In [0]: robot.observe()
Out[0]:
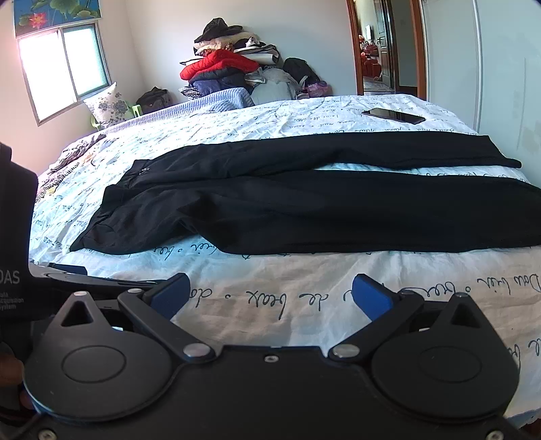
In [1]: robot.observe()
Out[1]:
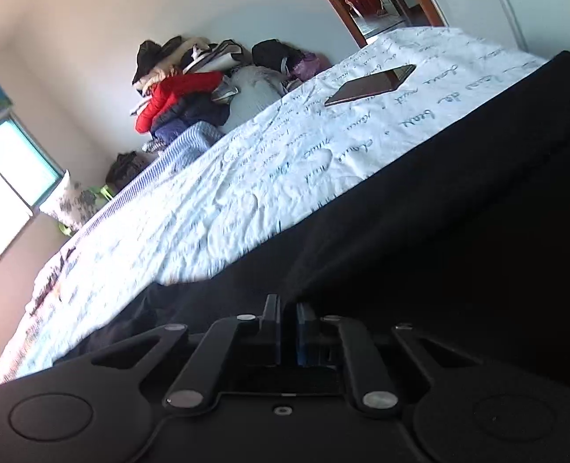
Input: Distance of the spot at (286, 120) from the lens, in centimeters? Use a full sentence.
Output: The spot at (286, 120) lies at roughly 59.0 centimeters from the camera.
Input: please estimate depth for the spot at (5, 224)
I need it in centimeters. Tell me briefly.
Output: The spot at (5, 224) sits 188.8 centimeters from the camera.
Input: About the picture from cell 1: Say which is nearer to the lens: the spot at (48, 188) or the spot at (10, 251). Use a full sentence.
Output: Between the spot at (48, 188) and the spot at (10, 251), the one more in the foreground is the spot at (10, 251).
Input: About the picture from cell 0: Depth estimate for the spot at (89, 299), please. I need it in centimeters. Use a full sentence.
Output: The spot at (89, 299) has a depth from the camera of 7.1 centimeters.
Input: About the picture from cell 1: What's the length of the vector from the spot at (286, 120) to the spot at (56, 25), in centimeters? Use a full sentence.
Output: From the spot at (286, 120) to the spot at (56, 25) it is 316.9 centimeters.
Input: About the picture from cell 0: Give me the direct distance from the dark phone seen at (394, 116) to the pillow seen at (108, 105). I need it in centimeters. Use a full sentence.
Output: As the crow flies, the dark phone seen at (394, 116) to the pillow seen at (108, 105) is 262.7 centimeters.
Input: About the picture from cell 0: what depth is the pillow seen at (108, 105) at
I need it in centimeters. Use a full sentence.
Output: The image puts the pillow seen at (108, 105) at a depth of 199.1 centimeters.
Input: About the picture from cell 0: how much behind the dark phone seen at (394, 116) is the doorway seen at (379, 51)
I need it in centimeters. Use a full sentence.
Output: Measured from the camera, the doorway seen at (379, 51) sits behind the dark phone seen at (394, 116) by 285.9 centimeters.
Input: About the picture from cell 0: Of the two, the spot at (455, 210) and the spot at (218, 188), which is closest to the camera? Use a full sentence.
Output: Comparing the spot at (455, 210) and the spot at (218, 188), the smaller distance from the camera belongs to the spot at (455, 210).
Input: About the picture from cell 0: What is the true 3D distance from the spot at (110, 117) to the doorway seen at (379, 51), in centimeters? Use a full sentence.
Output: The distance separating the spot at (110, 117) and the doorway seen at (379, 51) is roughly 422.4 centimeters.
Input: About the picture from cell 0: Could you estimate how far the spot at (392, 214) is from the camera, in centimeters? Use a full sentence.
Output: The z-distance from the camera to the spot at (392, 214) is 21.5 centimeters.
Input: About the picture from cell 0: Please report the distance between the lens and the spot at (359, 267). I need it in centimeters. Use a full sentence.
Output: As far as I can tell, the spot at (359, 267) is 18.9 centimeters from the camera.
